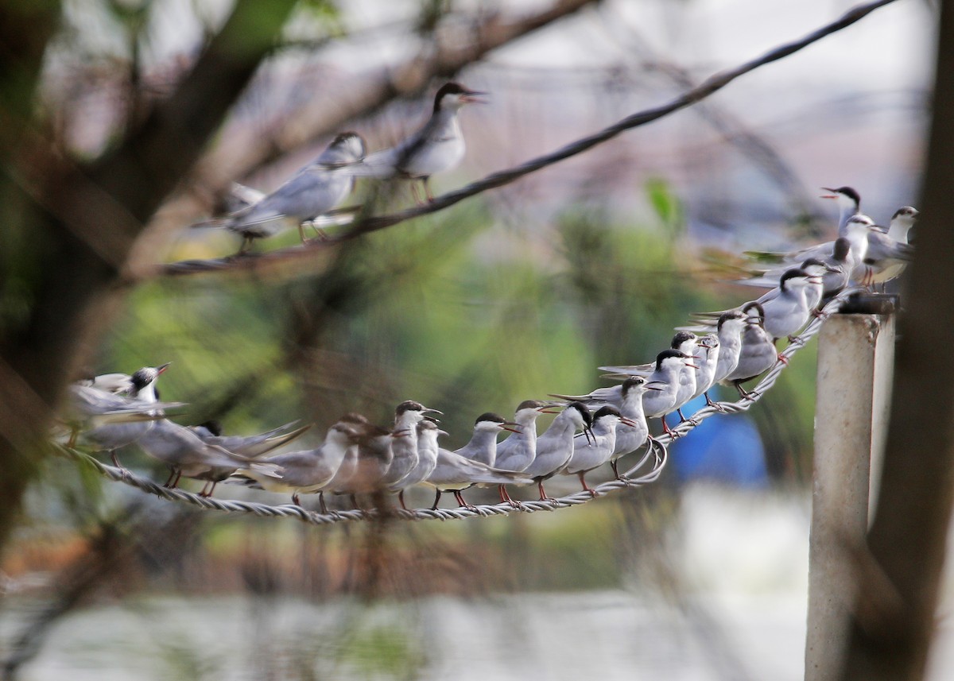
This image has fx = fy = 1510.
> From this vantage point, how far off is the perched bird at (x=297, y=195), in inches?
Around 77.0 inches.
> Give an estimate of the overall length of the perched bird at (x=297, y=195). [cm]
Roughly 24.0 centimeters at its longest.
